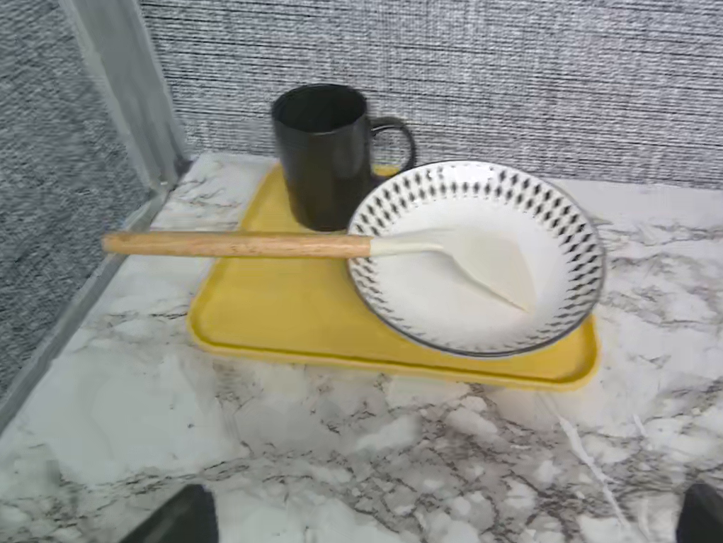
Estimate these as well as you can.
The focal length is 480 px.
Camera-to-point [356, 151] range?
Answer: It's about 0.388 m away.
I'd like the distance from the camera to the yellow tray at [302, 310].
Answer: Around 0.375 m.
For my depth test, please say which of point [493, 1] and point [379, 345] is the farther object.
Answer: I'd go with point [493, 1].
What's the straight distance from point [661, 174] over to the yellow tray at [302, 310]?
Answer: Best guess: 0.398 m.
Say how far point [379, 369] is from point [379, 345].
Answer: Straight line: 0.021 m.
I'm trying to figure out how much farther back point [661, 174] is than point [379, 369]. Any idea?
Answer: That's about 0.131 m.
For this image, determine the depth of point [203, 342].
Answer: Roughly 0.357 m from the viewpoint.
